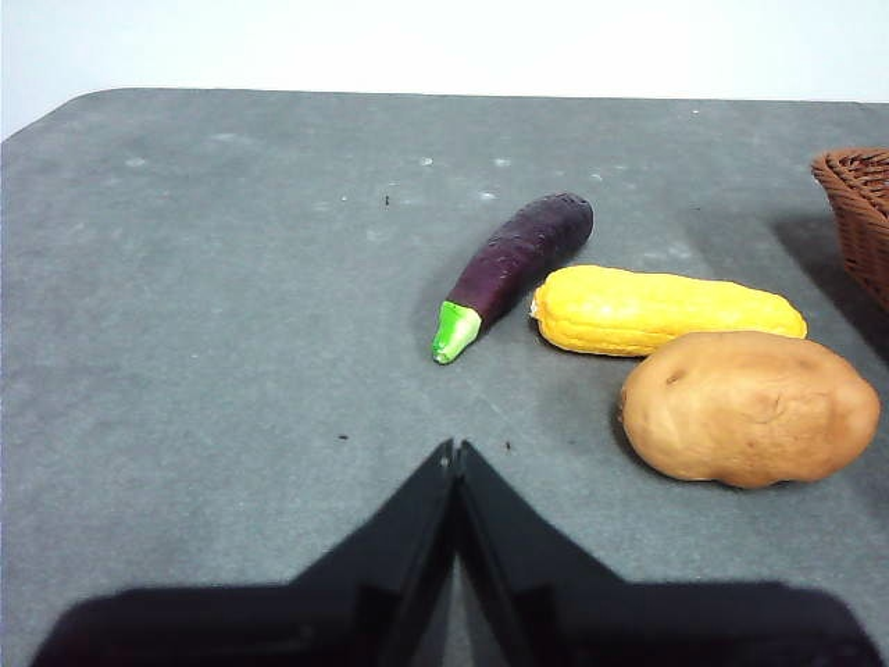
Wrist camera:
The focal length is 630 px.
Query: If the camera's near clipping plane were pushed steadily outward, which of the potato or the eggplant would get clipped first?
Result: the potato
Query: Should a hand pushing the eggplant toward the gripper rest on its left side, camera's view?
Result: no
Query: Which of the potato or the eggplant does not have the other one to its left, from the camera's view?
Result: the eggplant
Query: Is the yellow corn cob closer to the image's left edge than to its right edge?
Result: no
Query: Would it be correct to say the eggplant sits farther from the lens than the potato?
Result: yes
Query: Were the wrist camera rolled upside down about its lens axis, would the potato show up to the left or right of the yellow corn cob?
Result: left
